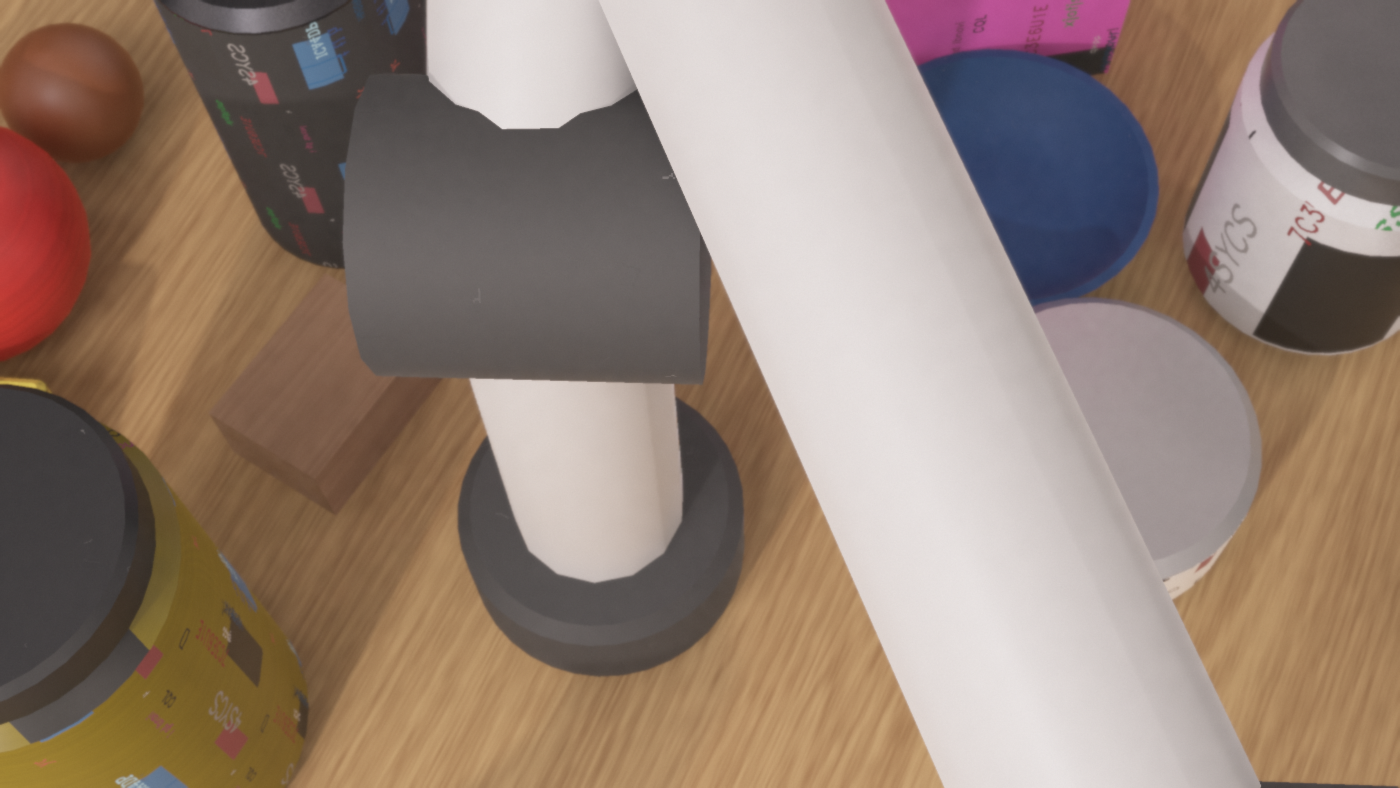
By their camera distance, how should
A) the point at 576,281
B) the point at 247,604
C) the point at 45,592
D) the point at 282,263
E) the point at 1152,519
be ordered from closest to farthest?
the point at 576,281 < the point at 45,592 < the point at 247,604 < the point at 1152,519 < the point at 282,263

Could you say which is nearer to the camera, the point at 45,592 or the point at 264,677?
the point at 45,592

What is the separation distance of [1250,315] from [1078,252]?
53 millimetres

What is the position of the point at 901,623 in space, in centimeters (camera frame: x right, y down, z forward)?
(3.1, 3.5, 26.0)

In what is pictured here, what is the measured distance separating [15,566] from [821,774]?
214mm

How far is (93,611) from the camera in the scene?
32.9cm

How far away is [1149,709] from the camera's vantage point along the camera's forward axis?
0.810ft

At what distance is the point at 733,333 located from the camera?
51.1 centimetres

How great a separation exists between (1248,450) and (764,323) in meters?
0.23

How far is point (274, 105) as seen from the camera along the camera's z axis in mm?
444

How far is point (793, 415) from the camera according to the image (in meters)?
0.27

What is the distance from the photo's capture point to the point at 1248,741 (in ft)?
1.49

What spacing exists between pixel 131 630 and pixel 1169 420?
0.878ft

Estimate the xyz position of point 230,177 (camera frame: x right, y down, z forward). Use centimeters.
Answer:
(-14.8, -6.8, 54.0)

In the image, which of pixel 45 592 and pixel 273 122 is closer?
pixel 45 592

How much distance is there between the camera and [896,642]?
263mm

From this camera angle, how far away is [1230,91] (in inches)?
21.45

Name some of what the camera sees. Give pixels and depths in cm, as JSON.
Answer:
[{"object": "ball", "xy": [71, 92], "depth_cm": 51.0}]
